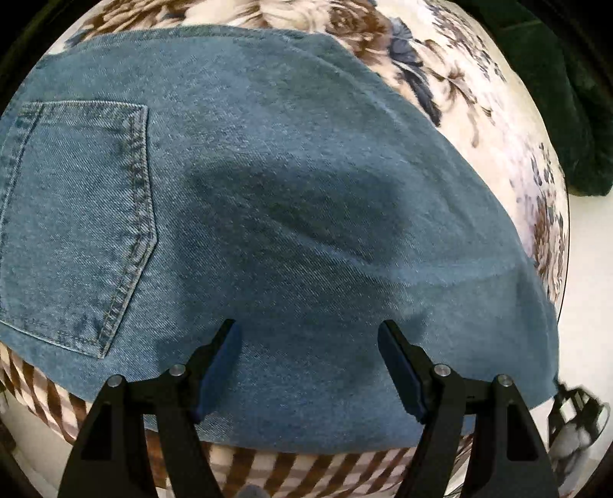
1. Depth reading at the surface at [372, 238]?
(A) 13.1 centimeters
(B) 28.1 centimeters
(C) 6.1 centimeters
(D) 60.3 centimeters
(A)
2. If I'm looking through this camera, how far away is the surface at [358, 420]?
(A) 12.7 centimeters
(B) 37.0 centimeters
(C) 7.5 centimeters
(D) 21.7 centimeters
(A)
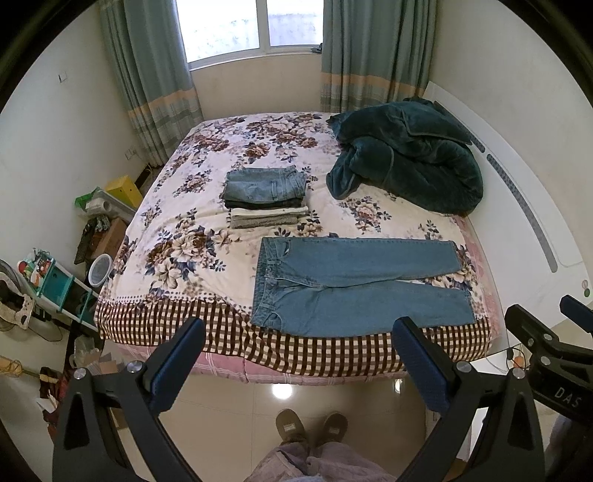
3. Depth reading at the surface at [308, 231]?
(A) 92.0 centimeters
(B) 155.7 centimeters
(A)
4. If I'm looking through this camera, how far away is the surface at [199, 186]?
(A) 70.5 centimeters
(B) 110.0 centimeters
(B)
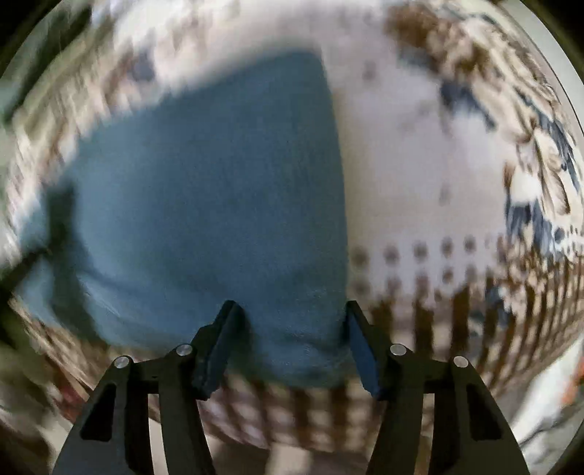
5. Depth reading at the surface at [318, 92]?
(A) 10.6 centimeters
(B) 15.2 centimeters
(B)
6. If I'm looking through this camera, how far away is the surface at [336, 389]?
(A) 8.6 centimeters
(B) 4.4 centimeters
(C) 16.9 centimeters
(C)
